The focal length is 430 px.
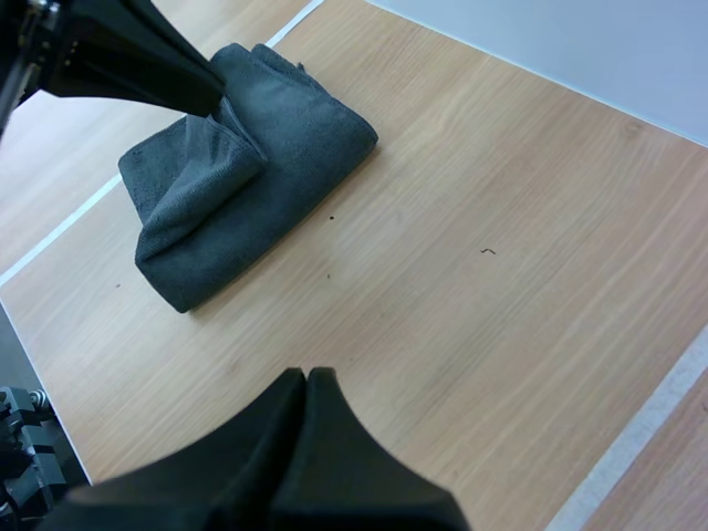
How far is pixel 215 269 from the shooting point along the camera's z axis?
31.5cm

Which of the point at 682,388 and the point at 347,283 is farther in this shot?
the point at 347,283

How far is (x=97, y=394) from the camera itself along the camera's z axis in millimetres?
318

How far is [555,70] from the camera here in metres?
0.339

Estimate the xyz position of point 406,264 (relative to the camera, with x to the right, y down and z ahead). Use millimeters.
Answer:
(34, -3, 302)

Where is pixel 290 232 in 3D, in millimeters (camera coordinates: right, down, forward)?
(-54, -29, 337)

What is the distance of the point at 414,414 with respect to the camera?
0.260m

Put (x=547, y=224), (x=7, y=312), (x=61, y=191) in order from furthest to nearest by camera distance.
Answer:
(x=61, y=191) > (x=7, y=312) > (x=547, y=224)

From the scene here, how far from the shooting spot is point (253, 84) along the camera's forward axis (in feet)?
1.191

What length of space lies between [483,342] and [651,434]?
3.86 inches

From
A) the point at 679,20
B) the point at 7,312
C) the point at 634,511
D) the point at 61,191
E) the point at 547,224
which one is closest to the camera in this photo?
the point at 634,511

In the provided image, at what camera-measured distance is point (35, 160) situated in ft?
1.485

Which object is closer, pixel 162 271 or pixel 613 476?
pixel 613 476

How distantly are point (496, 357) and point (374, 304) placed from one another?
0.086m

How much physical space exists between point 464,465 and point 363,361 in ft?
0.281

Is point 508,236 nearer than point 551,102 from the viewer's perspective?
Yes

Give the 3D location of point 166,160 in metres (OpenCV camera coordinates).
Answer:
(-0.171, -0.097, 0.379)

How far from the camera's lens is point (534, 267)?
27.9 centimetres

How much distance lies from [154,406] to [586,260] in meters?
0.311

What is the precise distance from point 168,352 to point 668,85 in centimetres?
41.6

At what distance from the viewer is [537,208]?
0.296m

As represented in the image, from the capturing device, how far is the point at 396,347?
0.916 ft

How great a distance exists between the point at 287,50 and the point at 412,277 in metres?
0.285
